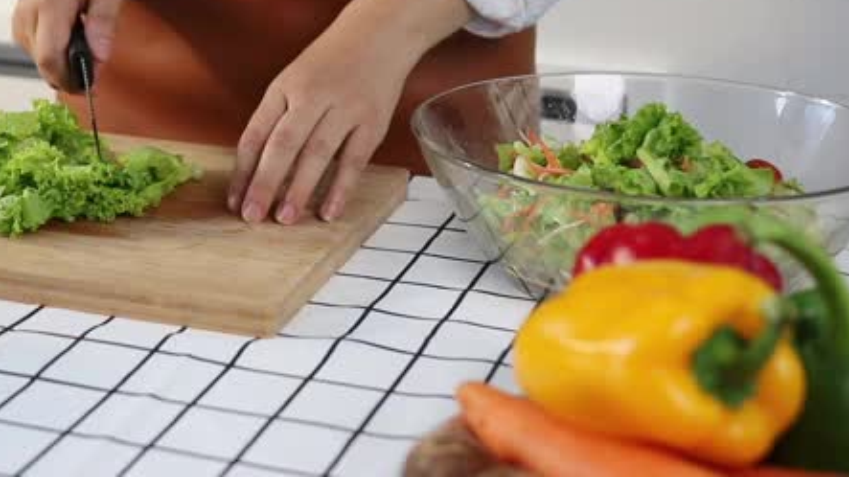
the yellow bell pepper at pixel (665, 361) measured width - 7.3 centimetres.
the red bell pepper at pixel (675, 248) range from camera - 116.0 centimetres.
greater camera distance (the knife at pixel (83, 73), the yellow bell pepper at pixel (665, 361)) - The knife.
